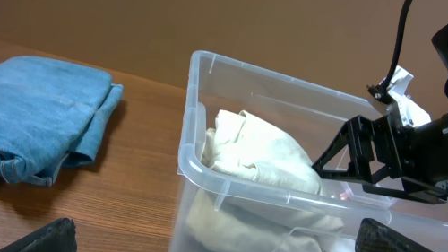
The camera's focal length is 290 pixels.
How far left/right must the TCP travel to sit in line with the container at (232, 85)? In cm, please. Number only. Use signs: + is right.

+1.9

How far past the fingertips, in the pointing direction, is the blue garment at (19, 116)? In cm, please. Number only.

21.1

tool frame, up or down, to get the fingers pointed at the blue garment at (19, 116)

down

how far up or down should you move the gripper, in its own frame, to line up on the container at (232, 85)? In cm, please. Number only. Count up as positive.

-5.5

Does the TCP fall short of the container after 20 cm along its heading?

yes

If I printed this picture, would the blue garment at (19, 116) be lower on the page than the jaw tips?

no

